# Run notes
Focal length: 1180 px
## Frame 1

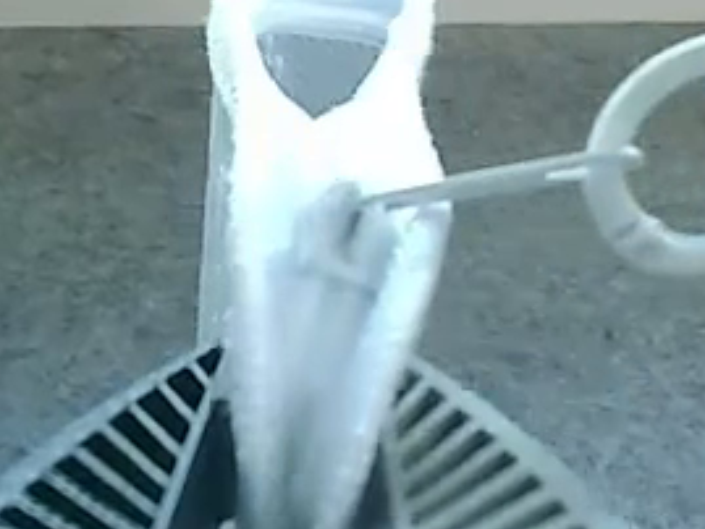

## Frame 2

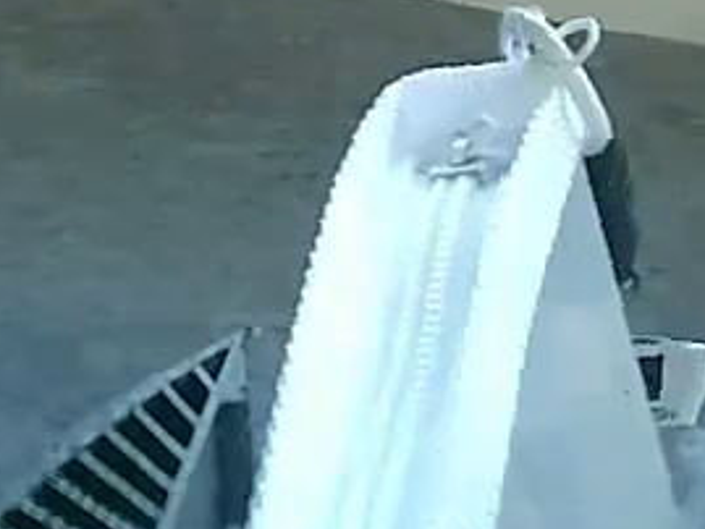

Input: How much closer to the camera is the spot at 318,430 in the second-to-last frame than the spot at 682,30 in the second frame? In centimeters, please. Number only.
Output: 44.4
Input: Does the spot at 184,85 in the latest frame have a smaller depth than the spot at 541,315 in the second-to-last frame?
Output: no
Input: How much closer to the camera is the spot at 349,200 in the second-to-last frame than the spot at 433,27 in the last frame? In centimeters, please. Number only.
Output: 42.7
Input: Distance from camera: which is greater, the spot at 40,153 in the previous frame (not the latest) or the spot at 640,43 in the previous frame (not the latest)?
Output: spot at 640,43 in the previous frame (not the latest)
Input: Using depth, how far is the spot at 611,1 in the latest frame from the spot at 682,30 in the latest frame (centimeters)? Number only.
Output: 3.6
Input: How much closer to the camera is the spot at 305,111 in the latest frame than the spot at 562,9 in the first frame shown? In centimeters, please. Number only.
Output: 9.4
